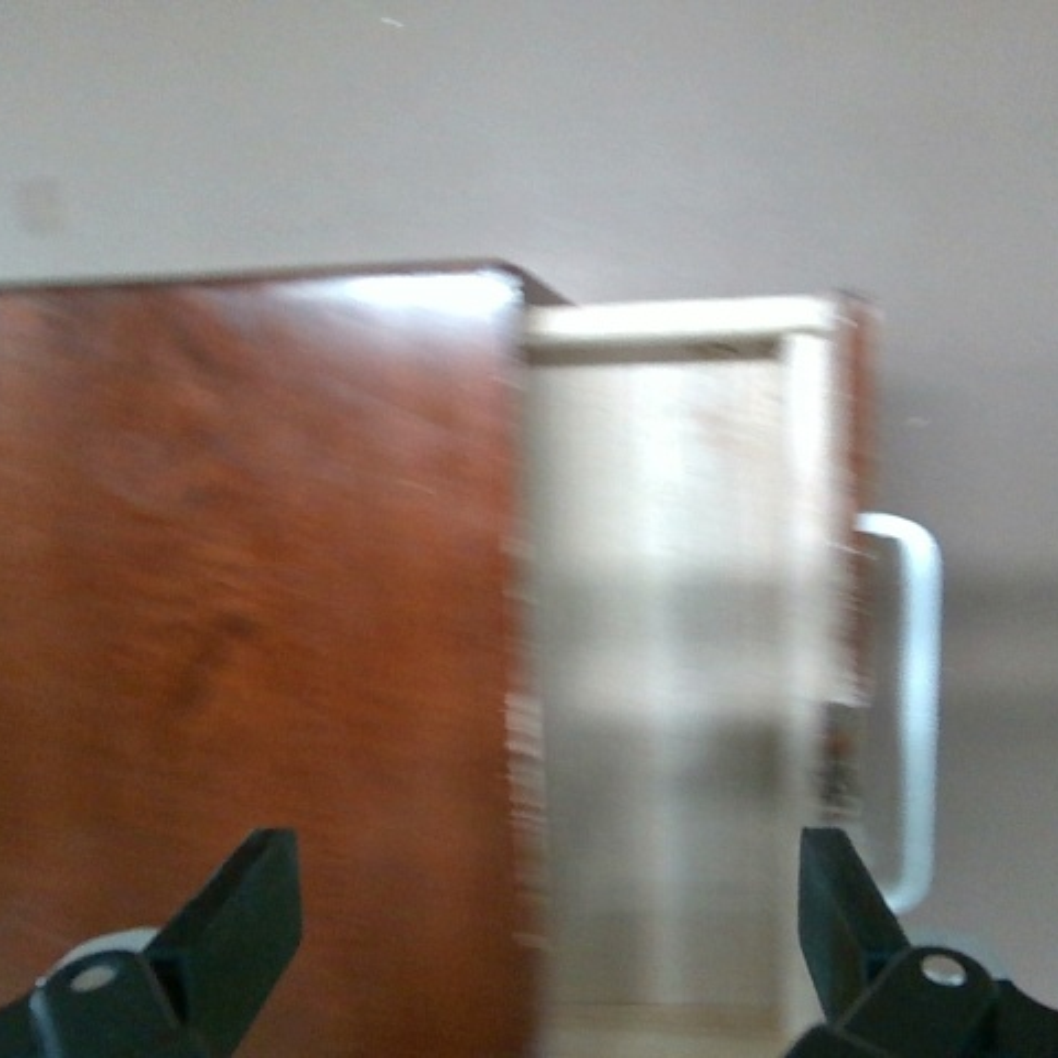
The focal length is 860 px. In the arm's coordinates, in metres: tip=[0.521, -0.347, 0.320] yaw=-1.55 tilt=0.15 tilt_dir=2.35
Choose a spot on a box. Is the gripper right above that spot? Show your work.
Box: at (195, 642)
Going straight down, the gripper lands at: (629, 590)
Offset right in the image ≈ -0.144 m
Offset up in the image ≈ 0.004 m
Image right, in the arm's axes = (cos(yaw), sin(yaw)) = (cos(-1.55), sin(-1.55)) = (0.021, -1.000)
Image up, in the arm's axes = (-sin(yaw), cos(yaw)) = (1.000, 0.021)
Move = offset right × image right + offset up × image up = -0.144 × (0.021, -1.000) + 0.004 × (1.000, 0.021) = (0.001, 0.144) m
Goal = tip + move = (0.521, -0.347) + (0.001, 0.144) = (0.522, -0.203) m
Length of the move = √(0.001² + 0.144²) = 0.144 m
Lined up (within 0.02 m)? 0.144 ≥ 0.02, so no
